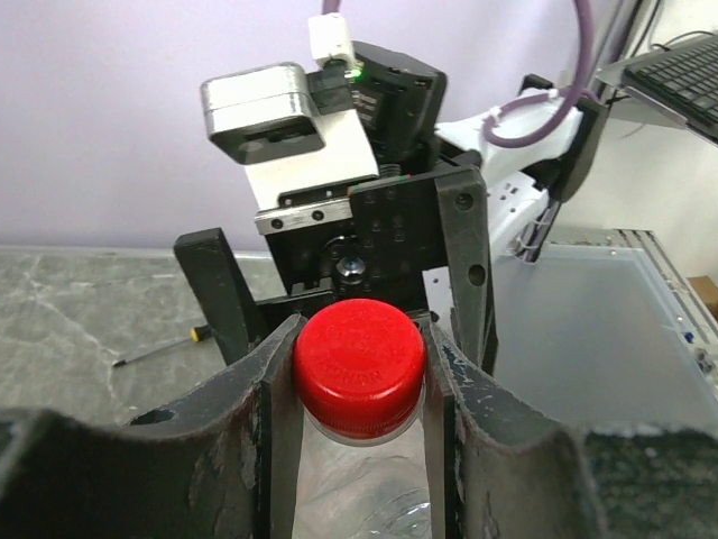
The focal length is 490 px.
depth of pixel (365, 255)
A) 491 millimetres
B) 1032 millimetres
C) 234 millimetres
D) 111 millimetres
C)
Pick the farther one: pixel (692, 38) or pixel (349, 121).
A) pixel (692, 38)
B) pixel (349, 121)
A)
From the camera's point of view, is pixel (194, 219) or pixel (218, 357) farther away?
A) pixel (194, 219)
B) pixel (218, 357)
A)
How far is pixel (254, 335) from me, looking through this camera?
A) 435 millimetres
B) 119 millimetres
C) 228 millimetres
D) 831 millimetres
C)
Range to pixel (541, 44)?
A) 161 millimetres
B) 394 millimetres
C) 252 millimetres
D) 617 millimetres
D)
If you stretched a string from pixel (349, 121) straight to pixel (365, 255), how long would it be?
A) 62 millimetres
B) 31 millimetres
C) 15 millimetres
A)
